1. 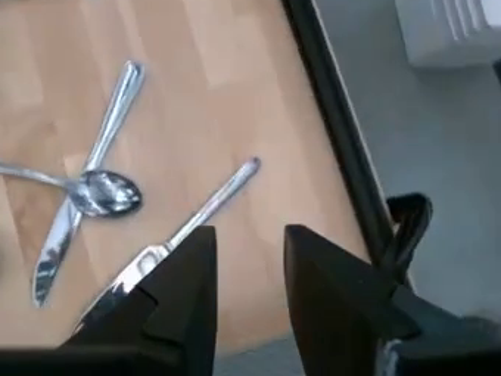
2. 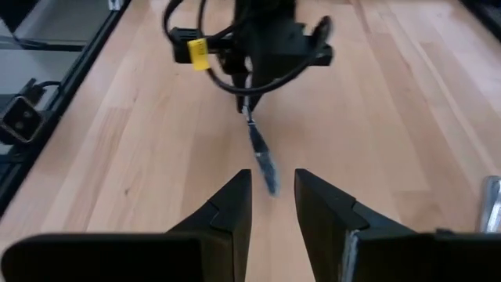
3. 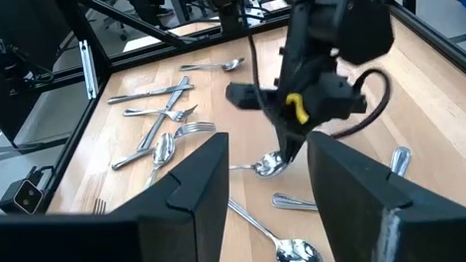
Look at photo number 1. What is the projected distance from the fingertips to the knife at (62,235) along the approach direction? 24.1 cm.
